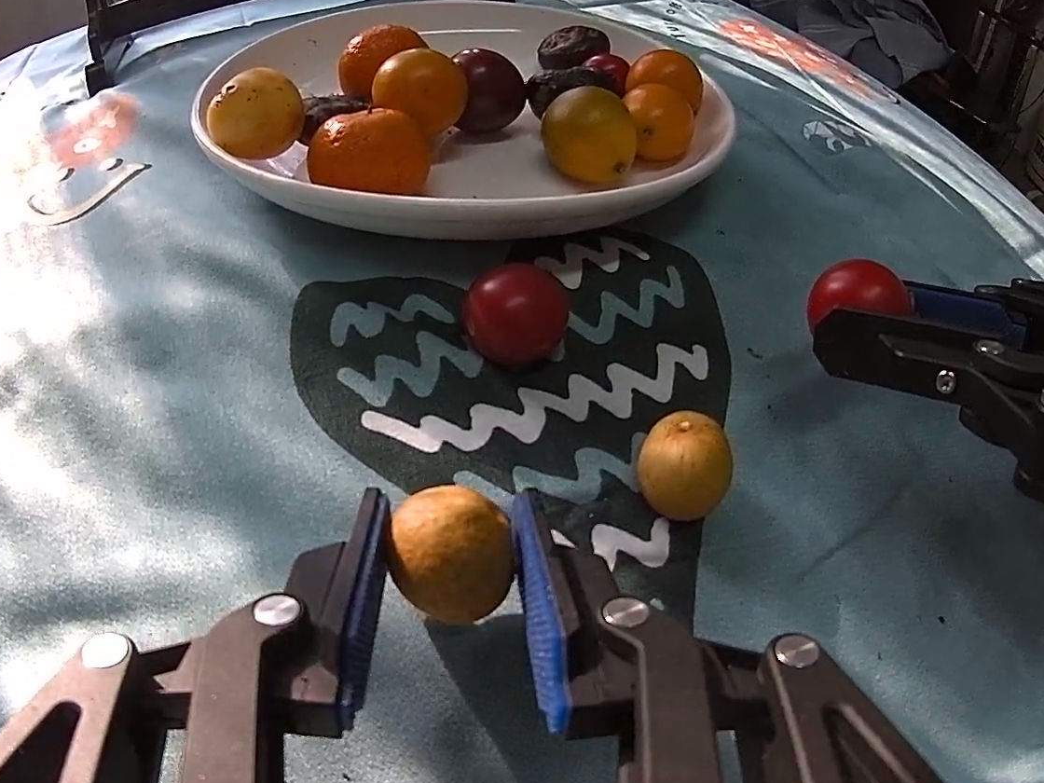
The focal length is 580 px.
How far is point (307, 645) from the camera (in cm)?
7.4
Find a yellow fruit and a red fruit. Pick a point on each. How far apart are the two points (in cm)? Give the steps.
Yellow fruit: at (450, 558), depth ≈ 10.3 cm
Red fruit: at (513, 315), depth ≈ 16.1 cm
Offset across the image ≈ 5.3 cm
Depth offset = 16.1 − 10.3 = 5.8 cm
Distance = √(offset across the image² + depth offset²) = √(5.3² + 5.8²) = 7.9 cm
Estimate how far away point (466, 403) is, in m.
0.17
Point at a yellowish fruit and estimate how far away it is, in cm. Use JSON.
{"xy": [254, 116], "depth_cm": 19.0}
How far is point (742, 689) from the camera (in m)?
0.06
